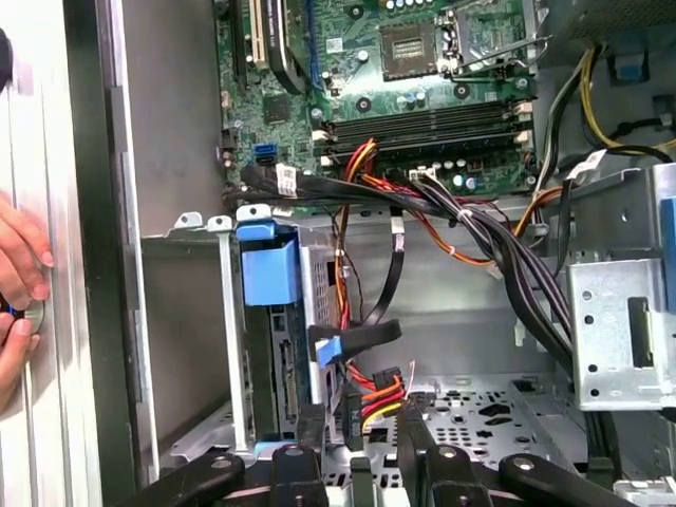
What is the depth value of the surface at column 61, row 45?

Approximately 40.0 centimeters

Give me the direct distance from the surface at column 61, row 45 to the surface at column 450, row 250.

Approximately 41.2 centimeters

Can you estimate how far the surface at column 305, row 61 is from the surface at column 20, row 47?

Approximately 31.2 centimeters

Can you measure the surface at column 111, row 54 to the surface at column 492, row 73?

Approximately 25.4 centimeters

